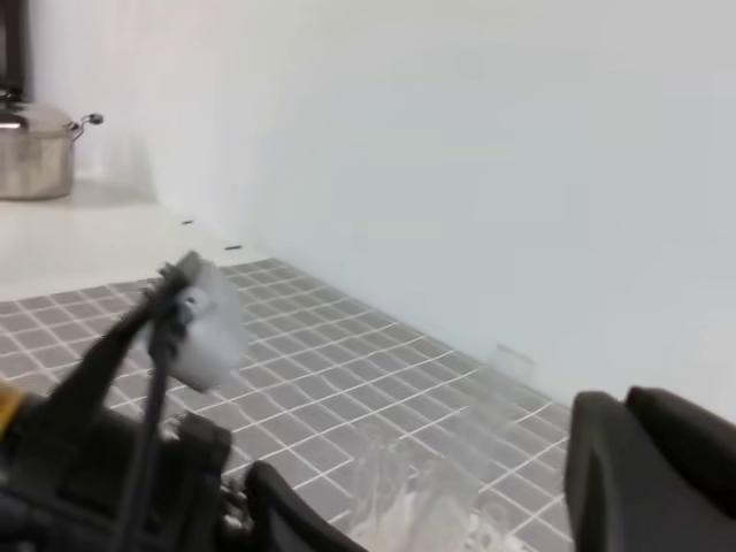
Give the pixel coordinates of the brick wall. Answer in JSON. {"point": null}
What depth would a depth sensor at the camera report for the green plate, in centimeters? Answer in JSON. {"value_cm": null}
